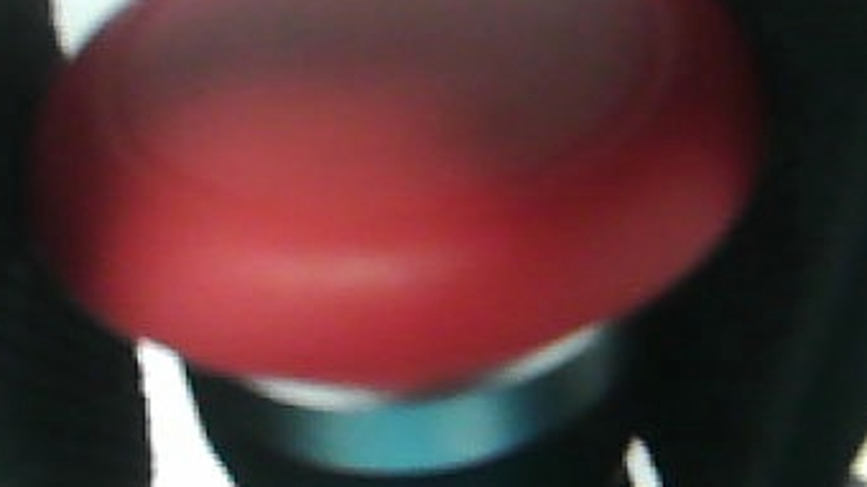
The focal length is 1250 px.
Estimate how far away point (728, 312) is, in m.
0.071
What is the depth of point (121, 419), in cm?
8.4
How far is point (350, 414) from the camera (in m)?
0.065
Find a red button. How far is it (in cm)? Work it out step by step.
Location: (391, 149)
Opposite edges: (37, 211), (754, 91)
Size in pixels = √((754 - 37)² + (211 - 91)²) = 727 px
Physical size ≈ 3.5 cm
Distance from the camera = focal length × physical size / size in pixels = 1250 × 3.5 / 727 = 6.0 cm
